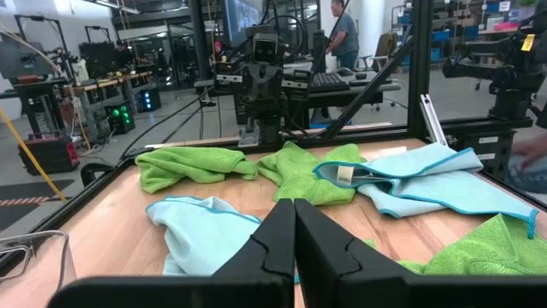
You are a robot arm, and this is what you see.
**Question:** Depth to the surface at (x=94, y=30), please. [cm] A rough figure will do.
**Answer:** Roughly 463 cm

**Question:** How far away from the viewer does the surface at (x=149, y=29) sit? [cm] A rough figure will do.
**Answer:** Roughly 486 cm

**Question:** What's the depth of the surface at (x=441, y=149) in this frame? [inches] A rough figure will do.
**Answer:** Roughly 23 in

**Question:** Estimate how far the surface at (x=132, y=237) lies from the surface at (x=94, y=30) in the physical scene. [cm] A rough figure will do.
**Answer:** Roughly 529 cm

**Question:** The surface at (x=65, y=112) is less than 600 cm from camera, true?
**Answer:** Yes

